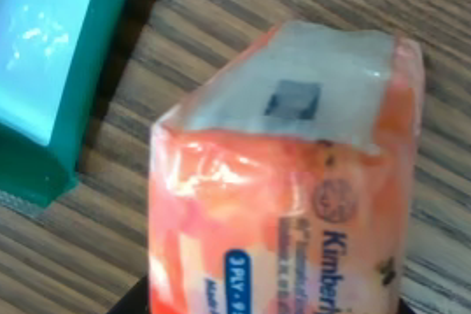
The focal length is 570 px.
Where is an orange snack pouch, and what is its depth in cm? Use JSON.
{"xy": [286, 146], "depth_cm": 5.5}
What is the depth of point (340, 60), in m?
0.08
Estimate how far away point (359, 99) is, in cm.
6.6
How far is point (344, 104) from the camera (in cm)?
6.4
